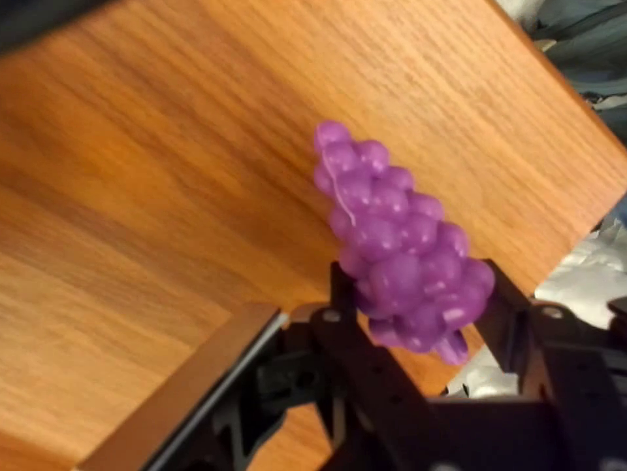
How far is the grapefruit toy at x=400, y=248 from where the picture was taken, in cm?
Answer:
14.4 centimetres
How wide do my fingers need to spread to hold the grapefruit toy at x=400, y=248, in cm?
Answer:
3.6 centimetres
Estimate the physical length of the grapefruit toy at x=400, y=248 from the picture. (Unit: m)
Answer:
0.078 metres
